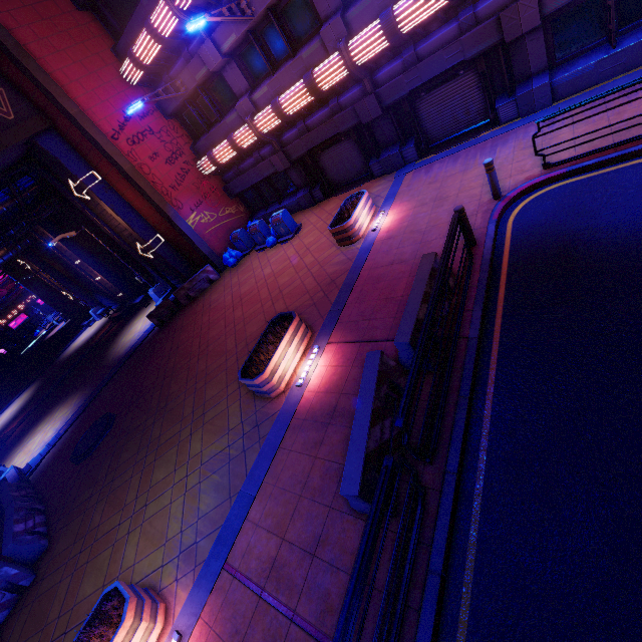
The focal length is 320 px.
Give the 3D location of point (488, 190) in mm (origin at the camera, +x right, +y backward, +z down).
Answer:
(4671, -8977, -3661)

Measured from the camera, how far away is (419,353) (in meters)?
4.85

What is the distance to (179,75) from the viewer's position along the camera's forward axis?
1427 centimetres

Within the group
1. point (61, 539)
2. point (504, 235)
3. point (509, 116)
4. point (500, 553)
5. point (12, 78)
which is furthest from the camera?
point (12, 78)

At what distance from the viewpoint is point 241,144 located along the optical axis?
49.8 ft

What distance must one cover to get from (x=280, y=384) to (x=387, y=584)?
15.6 ft

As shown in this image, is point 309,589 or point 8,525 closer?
point 309,589

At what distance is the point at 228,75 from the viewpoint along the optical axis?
545 inches

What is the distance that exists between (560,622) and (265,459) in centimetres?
505

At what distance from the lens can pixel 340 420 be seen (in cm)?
643

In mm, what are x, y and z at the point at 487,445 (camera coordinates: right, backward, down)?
(2503, -4840, 1883)

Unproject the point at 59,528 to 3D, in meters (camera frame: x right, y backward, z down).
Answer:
(-7.73, -9.49, 6.13)

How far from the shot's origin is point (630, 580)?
10.8ft

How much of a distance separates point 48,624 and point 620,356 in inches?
486

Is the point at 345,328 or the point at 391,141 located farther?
the point at 391,141

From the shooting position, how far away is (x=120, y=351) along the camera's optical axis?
1844 centimetres

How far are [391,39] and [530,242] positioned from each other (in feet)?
26.4

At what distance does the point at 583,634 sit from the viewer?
3.21 meters

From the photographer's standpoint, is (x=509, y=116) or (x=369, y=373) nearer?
(x=369, y=373)

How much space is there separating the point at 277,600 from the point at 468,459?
3575mm

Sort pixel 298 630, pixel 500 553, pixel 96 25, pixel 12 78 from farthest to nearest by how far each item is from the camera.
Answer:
pixel 96 25
pixel 12 78
pixel 298 630
pixel 500 553

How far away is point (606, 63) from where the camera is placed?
909 centimetres

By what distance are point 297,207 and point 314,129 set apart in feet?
14.0
